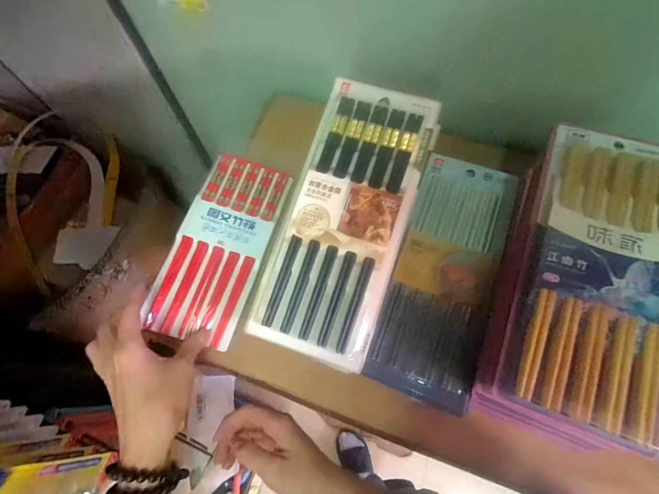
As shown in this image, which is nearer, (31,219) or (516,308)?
(516,308)

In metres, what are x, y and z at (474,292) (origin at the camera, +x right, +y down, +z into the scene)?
(0.154, 0.049, 0.356)

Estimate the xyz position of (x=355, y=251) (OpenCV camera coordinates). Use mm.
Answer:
(24, 5, 309)

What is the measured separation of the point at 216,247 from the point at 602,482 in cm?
46.2

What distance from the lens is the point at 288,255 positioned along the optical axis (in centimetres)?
31.8

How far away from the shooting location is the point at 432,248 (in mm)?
381

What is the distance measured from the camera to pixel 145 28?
526mm

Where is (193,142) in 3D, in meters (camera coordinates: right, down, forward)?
(-0.306, -0.235, 0.750)

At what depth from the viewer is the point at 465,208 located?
0.398 m

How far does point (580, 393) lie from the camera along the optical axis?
252 mm

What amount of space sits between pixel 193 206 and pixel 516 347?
1.245ft

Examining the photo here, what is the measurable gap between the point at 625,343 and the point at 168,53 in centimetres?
72.4

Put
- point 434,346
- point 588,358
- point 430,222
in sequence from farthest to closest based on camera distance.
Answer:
point 430,222, point 434,346, point 588,358

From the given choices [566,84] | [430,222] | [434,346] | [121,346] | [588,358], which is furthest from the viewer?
[566,84]

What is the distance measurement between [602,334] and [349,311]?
0.663ft

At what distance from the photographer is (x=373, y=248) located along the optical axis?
30.8 centimetres

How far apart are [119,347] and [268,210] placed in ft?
0.727

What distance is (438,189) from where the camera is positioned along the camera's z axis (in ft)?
1.342

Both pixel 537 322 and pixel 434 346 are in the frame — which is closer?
pixel 537 322

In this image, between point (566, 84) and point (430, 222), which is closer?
point (430, 222)

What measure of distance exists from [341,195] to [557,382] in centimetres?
23.4

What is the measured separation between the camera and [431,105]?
1.141 ft

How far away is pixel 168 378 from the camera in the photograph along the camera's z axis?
0.305m
